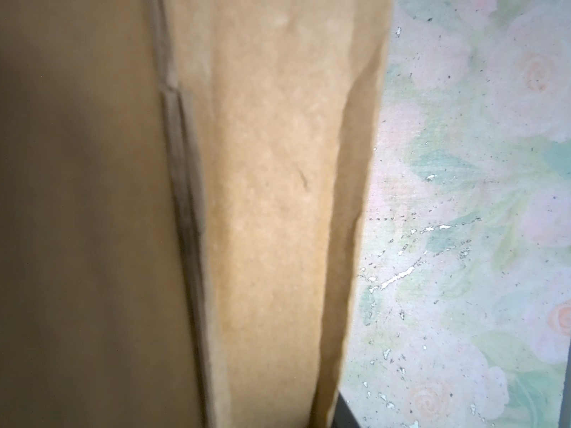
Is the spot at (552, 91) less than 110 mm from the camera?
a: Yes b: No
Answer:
b
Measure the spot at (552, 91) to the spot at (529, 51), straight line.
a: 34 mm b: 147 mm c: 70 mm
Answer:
a
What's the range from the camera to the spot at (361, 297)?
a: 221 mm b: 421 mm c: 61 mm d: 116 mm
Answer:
a
